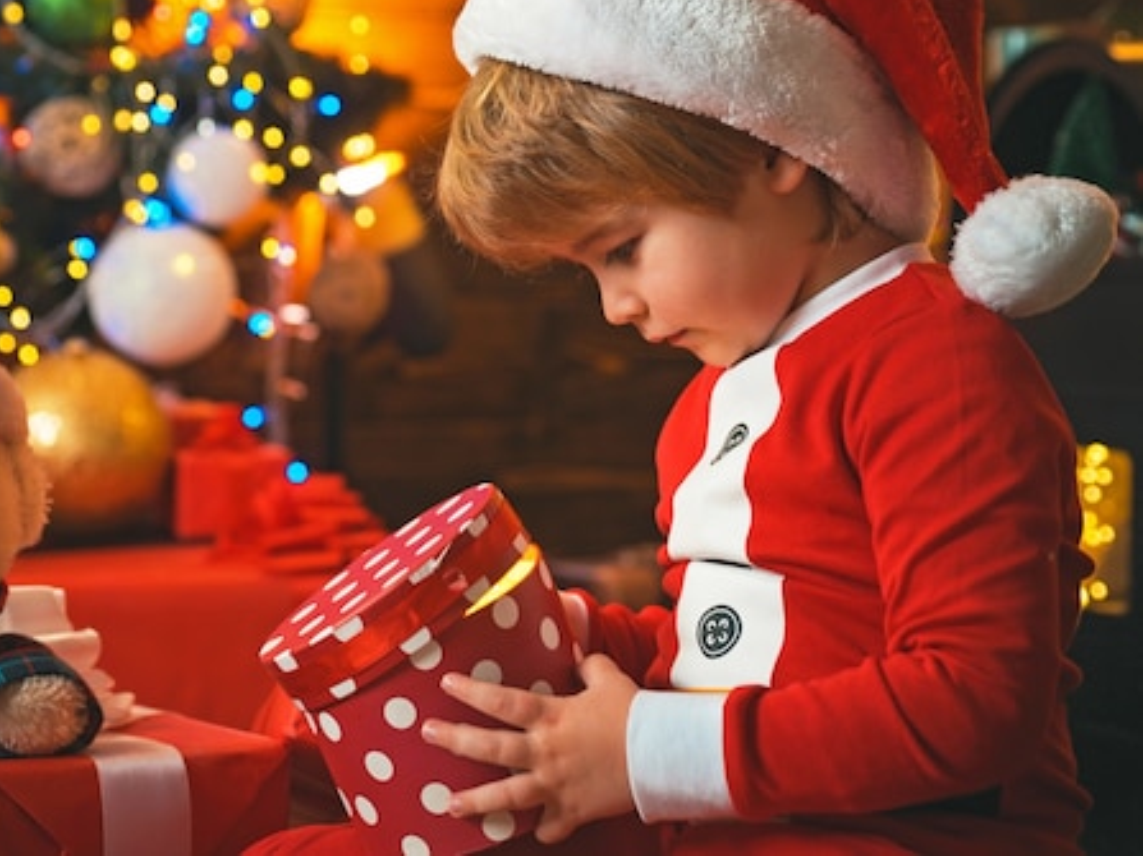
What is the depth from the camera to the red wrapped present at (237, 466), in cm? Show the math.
Edges: (229, 405), (229, 546)
Actual size across the line of sight ≈ 18.0 cm
Apparent size = 546 - 405 = 141 px
Focal length ≈ 2010 px
Depth = focal length × actual size / apparent size = 2010 × 18.0 / 141 = 256.6 cm
